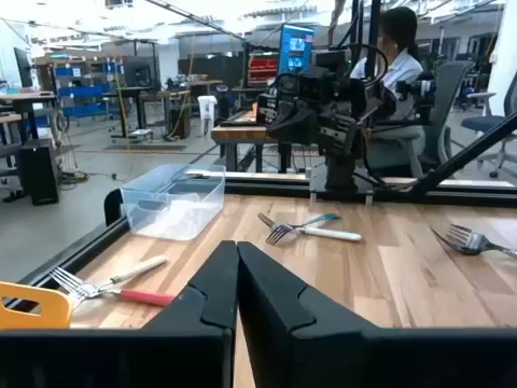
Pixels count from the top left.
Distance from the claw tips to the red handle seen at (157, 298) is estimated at three hundred twenty-six millimetres.
